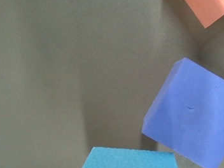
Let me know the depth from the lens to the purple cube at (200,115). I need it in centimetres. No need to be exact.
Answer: 16
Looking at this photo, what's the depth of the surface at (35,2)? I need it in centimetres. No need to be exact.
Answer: 24
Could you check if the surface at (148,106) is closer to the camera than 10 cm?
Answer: No
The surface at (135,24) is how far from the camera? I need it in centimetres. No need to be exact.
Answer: 22
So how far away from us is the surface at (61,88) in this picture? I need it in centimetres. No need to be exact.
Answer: 24
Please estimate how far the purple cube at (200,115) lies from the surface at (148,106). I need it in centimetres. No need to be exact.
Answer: 7
